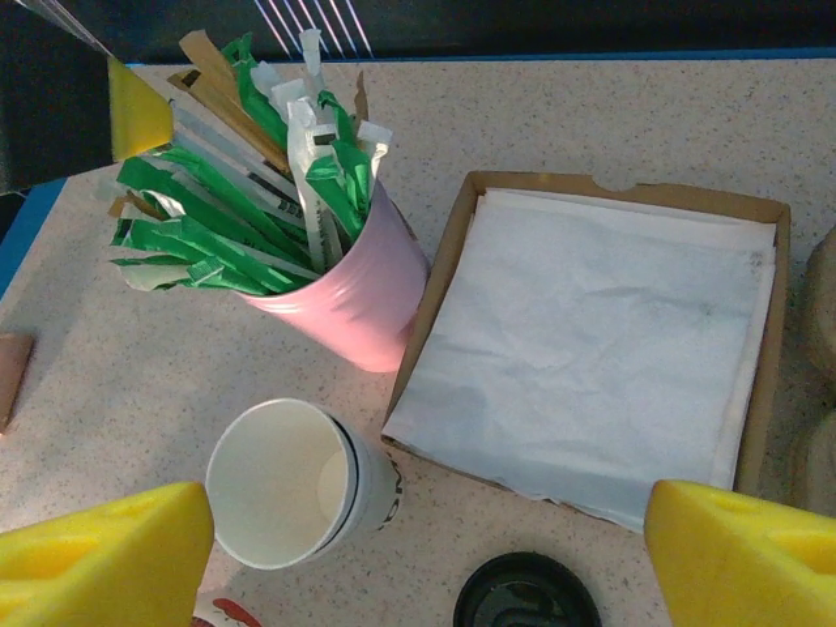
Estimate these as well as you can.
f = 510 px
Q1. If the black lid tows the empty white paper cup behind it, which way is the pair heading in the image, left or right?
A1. Right

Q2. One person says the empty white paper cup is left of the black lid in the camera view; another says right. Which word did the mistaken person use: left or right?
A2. Right

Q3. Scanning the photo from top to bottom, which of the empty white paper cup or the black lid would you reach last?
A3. The black lid

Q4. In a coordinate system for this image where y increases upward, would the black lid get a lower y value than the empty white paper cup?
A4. Yes

